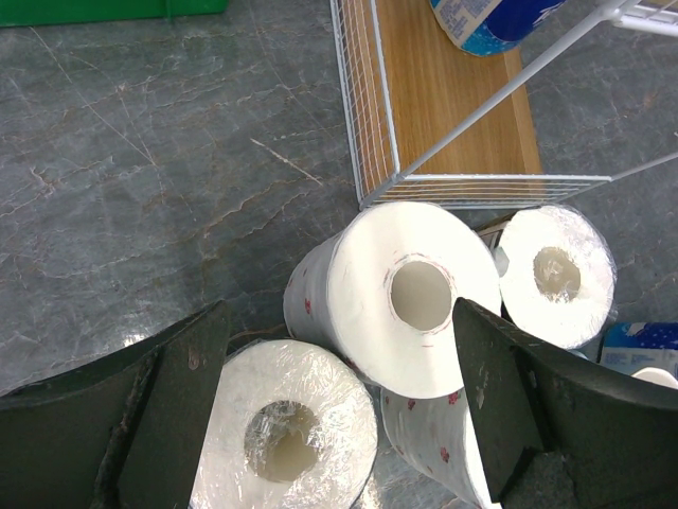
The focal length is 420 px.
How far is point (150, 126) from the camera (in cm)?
31.0
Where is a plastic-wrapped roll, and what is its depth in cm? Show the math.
Position in the image: (554, 260)
Edges: (532, 209), (580, 345)
Size in pixels = √((580 - 532)² + (345 - 209)²) = 144 px
Real size ≈ 9.6 cm
Depth = focal length · real size / size in pixels = 420 · 9.6 / 144 = 28.0 cm
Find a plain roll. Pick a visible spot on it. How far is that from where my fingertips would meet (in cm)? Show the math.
Where the fingertips would meet: at (340, 307), depth ≈ 14.9 cm
Plain roll: at (371, 296), depth ≈ 21.9 cm
Ahead = object depth - fingertip depth = 21.9 - 14.9 = 7.0 cm
Right of the fingertips ≈ 1.6 cm
Down from the fingertips ≈ 0.3 cm
Distance = √(ahead² + right² + down²) = √(7.0² + 1.6² + 0.3²) = 7.2 cm
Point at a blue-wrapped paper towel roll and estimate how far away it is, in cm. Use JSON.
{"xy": [485, 27], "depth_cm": 36.7}
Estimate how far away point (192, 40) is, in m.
0.33
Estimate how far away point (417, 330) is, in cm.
22.6
